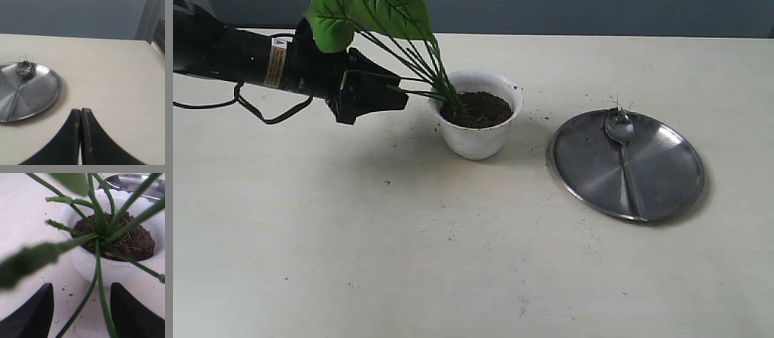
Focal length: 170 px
Ignoring left-right and up-down, how far ahead of the fingers along the approach axis is the soil near [133, 241]? Use mm.
=> 86mm
Ignoring left-right and up-down, how far ahead of the fingers along the approach axis is the pot near [122, 271]? Use mm.
=> 49mm
Tell me the horizontal and vertical moves to align the end effector with the soil near [133, 241]. Use mm.
=> Right: 59mm, up: 11mm
